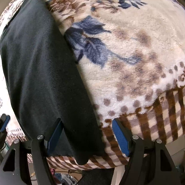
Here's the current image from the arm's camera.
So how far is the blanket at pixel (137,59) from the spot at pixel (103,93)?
The distance of the blanket at pixel (137,59) from the spot at pixel (103,93) is about 9.3 centimeters.

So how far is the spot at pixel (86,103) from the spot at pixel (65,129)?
The distance of the spot at pixel (86,103) from the spot at pixel (65,129) is about 6.5 centimeters.

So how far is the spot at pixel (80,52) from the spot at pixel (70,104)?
The distance of the spot at pixel (80,52) from the spot at pixel (70,104) is about 10.5 centimeters.

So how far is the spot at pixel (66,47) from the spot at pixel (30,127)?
The distance of the spot at pixel (66,47) from the spot at pixel (30,127) is about 25.8 centimeters.

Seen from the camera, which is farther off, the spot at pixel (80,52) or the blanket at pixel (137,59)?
Of the spot at pixel (80,52) and the blanket at pixel (137,59), the one with the larger depth is the spot at pixel (80,52).

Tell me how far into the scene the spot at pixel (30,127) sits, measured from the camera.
From the viewpoint of this photo, the spot at pixel (30,127) is 21.1 centimeters away.

